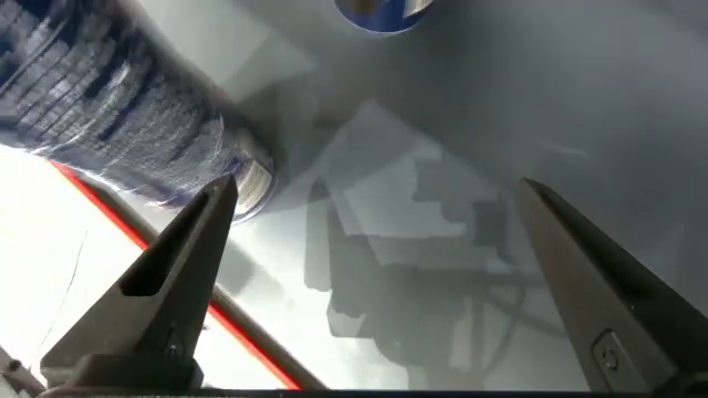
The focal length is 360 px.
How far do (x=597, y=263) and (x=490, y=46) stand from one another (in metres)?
0.195

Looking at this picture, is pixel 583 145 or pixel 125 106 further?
pixel 583 145

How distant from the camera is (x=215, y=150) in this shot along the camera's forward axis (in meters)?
0.143

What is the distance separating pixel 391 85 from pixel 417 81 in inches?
0.69

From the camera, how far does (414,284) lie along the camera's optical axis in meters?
0.202

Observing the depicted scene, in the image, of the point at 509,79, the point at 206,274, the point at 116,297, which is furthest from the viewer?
the point at 509,79

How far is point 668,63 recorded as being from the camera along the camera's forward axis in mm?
227

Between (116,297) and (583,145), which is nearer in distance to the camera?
(116,297)

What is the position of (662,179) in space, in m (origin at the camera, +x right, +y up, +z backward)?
(0.182, 0.011, -0.210)

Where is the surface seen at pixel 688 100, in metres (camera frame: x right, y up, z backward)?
(0.207, 0.061, -0.221)

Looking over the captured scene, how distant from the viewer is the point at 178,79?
0.387ft

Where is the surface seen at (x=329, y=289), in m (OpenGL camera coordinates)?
(-0.013, -0.051, -0.204)

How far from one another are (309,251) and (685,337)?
16.8cm

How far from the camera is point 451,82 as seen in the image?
234 mm

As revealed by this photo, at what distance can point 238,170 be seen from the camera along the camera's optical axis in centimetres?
16.8

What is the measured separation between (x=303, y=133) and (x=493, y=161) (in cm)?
11.9

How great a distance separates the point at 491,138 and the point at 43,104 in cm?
21.1

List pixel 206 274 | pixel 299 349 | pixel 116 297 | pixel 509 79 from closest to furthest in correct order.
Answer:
pixel 116 297
pixel 206 274
pixel 299 349
pixel 509 79

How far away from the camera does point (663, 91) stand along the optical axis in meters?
0.223

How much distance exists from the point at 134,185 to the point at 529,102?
221mm

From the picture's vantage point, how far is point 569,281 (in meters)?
0.093

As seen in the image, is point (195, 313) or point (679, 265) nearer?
point (195, 313)

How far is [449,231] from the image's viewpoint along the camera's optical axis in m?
0.209
